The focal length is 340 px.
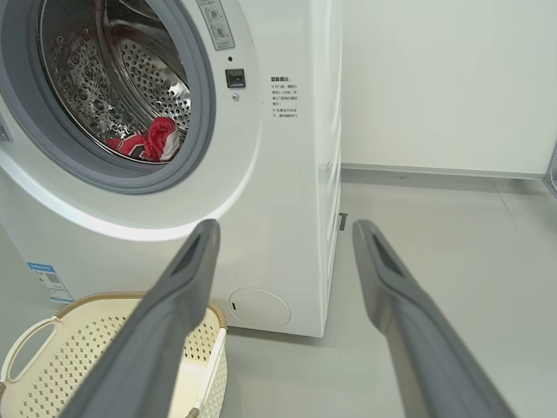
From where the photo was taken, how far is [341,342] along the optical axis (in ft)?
1.946

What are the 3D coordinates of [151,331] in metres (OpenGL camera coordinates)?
(-0.025, -0.024, -0.066)

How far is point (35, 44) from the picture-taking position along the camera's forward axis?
45.9 cm

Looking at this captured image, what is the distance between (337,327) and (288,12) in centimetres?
51.2

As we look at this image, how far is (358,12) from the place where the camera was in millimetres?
768

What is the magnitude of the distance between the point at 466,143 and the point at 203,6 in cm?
79.8

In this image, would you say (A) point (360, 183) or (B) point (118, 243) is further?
(A) point (360, 183)

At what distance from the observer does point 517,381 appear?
20.82 inches

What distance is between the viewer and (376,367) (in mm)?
556

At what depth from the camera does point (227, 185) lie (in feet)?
1.483

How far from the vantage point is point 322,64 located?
13.94 inches

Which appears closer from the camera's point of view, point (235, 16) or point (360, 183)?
point (235, 16)

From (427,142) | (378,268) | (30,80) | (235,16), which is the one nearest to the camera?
(378,268)

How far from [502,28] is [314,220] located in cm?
67.1

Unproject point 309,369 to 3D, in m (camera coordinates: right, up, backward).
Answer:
(0.050, -0.259, -0.558)

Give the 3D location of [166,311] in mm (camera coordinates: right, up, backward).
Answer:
(-23, -21, -71)

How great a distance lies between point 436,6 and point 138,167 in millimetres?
714

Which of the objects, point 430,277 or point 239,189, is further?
point 430,277

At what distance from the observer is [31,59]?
0.457 meters

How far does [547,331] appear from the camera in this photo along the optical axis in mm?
597

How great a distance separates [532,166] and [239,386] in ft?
2.941

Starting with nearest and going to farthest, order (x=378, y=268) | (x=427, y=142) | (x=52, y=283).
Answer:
1. (x=378, y=268)
2. (x=52, y=283)
3. (x=427, y=142)

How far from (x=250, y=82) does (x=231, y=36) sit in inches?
1.99
